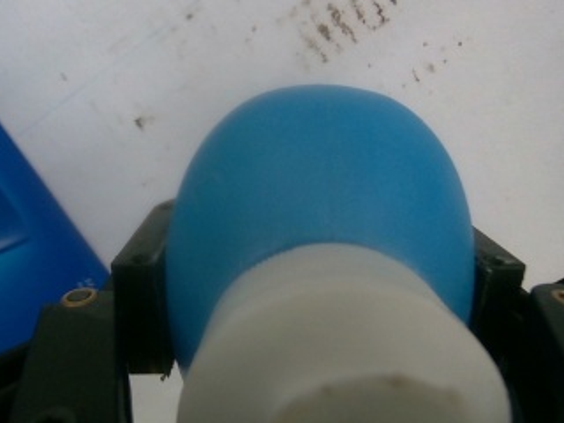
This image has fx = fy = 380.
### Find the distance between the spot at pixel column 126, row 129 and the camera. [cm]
25.8

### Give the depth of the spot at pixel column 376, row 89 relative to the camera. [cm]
25.6

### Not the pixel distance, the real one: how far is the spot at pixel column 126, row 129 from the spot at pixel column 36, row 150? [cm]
6.7

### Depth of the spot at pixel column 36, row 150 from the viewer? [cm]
26.0

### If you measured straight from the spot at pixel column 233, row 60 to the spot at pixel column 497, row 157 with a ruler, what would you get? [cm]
19.2

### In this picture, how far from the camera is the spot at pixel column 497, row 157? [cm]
27.0

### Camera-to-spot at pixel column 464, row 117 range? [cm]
26.2

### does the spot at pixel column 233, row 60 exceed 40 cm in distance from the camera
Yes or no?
No.

